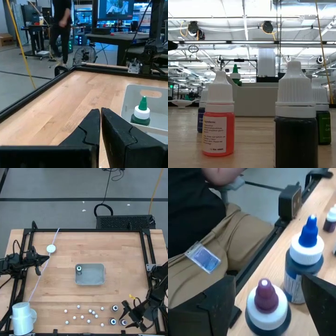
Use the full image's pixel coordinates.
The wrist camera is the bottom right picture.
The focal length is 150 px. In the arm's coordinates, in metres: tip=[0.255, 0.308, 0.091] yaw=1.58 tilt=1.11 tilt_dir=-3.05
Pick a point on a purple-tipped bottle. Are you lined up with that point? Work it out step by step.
Purple-tipped bottle: pixel (265, 308)
Spot straight below the gripper: (275, 322)
Gap right in the image ~ -0.003 m
Gap up in the image ~ -0.024 m, after correcting for the viewing angle (in raw pixels, the point is above the landing spot)
Image right, in the arm's axes = (cos(yaw), sin(yaw)) = (cos(1.58), sin(1.58)) = (-0.009, 1.000)
Image up, in the arm's axes = (-sin(yaw), cos(yaw)) = (-1.000, -0.009)
Move = gap right * image right + gap up * image up = -0.003 * (-0.009, 1.000) + (-0.024) * (-1.000, -0.009) = (0.024, -0.003) m
New position = tip + move = (0.255, 0.308) + (0.024, -0.003) = (0.279, 0.305) m
Distance to move = sqrt(0.024**2 + (-0.003)**2) = 0.024 m
Lined up (within 0.02 m)? 0.024 >= 0.02, so no
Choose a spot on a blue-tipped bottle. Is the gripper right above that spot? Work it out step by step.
Blue-tipped bottle: pixel (304, 261)
Spot straight below the gripper: (275, 322)
Gap right in the image ~ 0.029 m
Gap up in the image ~ 0.021 m
Image right, in the arm's axes = (cos(yaw), sin(yaw)) = (cos(1.58), sin(1.58)) = (-0.009, 1.000)
Image up, in the arm's axes = (-sin(yaw), cos(yaw)) = (-1.000, -0.009)
Move = gap right * image right + gap up * image up = 0.029 * (-0.009, 1.000) + 0.021 * (-1.000, -0.009) = (-0.021, 0.029) m
New position = tip + move = (0.255, 0.308) + (-0.021, 0.029) = (0.234, 0.337) m
Distance to move = sqrt((-0.021)**2 + 0.029**2) = 0.036 m
Lined up (within 0.02 m)? 0.036 >= 0.02, so no
